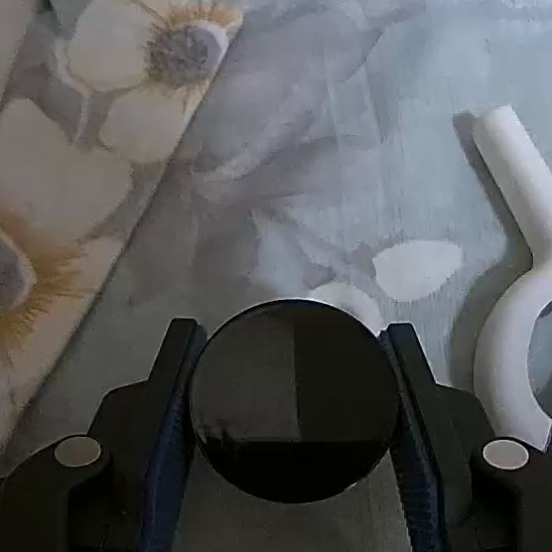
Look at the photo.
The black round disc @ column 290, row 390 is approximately 0.03 m in width.
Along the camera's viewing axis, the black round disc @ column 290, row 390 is 0.10 m out.
